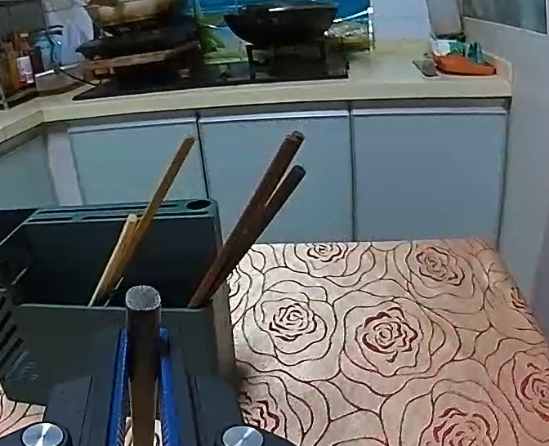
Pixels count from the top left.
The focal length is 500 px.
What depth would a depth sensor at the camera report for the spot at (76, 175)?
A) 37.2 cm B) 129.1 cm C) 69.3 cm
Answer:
B
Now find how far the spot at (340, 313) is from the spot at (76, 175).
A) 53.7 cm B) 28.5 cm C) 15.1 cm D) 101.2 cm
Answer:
D
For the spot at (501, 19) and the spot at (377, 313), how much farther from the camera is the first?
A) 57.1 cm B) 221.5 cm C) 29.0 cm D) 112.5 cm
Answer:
A
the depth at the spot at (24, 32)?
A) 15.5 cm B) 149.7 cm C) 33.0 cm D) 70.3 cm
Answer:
B
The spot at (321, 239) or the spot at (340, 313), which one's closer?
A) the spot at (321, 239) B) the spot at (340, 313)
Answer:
B
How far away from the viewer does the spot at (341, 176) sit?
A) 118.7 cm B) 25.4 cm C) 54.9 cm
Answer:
A
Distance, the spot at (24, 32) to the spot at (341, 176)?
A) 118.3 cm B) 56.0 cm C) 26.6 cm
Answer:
A
